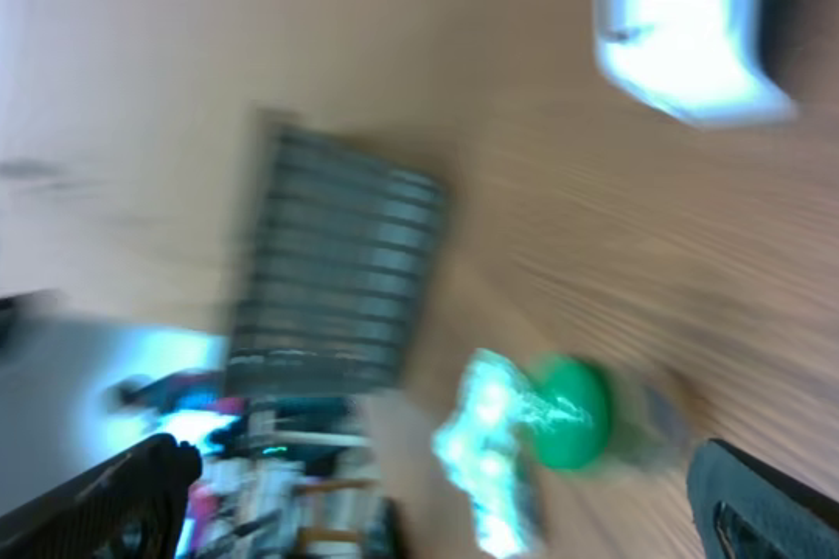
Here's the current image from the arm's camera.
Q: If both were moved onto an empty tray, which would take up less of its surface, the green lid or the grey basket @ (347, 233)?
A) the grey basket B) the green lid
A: B
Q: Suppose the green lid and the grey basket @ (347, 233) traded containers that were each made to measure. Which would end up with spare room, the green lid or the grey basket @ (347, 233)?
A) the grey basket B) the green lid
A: B
